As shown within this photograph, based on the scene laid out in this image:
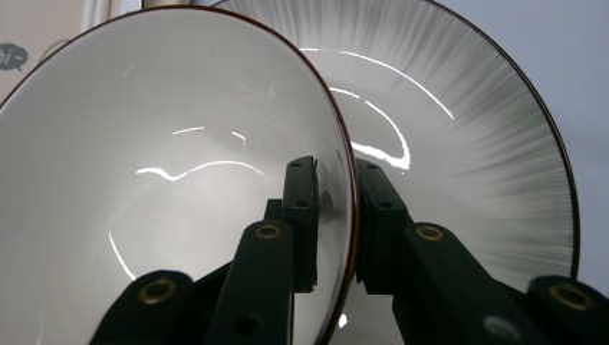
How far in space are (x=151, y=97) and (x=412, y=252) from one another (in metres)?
0.13

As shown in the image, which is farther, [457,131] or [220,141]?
[220,141]

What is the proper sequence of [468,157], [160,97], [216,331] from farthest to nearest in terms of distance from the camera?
[160,97] → [468,157] → [216,331]

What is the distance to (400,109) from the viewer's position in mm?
135

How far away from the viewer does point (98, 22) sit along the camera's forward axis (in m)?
0.19

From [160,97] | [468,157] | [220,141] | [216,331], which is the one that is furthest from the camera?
[220,141]

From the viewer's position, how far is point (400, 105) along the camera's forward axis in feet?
0.44

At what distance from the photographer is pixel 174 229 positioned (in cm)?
16.8

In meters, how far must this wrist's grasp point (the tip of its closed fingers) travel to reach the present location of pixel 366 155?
0.04

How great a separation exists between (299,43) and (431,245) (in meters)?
0.11

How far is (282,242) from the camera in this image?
0.219 ft

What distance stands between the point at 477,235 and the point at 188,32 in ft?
0.40

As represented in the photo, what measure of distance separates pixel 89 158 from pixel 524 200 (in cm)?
18.4

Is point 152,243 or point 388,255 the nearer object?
point 388,255

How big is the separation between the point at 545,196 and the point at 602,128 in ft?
0.20

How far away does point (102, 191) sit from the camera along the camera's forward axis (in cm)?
16.2

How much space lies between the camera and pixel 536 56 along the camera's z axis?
0.462ft

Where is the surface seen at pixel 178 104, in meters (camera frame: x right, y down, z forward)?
(-0.059, -0.032, 0.147)

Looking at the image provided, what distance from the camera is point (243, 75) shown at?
11.7 centimetres

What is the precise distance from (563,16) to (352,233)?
0.15m

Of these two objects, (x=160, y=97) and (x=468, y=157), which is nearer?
(x=468, y=157)

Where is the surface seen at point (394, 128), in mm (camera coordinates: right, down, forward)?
(39, -19, 136)

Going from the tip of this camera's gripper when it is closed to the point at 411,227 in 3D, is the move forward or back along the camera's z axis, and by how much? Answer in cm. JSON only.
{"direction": "back", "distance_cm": 4.0}

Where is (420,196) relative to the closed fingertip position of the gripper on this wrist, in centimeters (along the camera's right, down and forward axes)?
(4.0, 0.3, 1.8)

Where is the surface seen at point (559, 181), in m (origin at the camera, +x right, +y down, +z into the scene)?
(0.079, 0.003, 0.095)

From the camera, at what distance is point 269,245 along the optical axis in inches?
2.58

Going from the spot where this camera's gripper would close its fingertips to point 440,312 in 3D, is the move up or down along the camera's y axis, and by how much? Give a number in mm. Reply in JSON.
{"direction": "down", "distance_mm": 17}
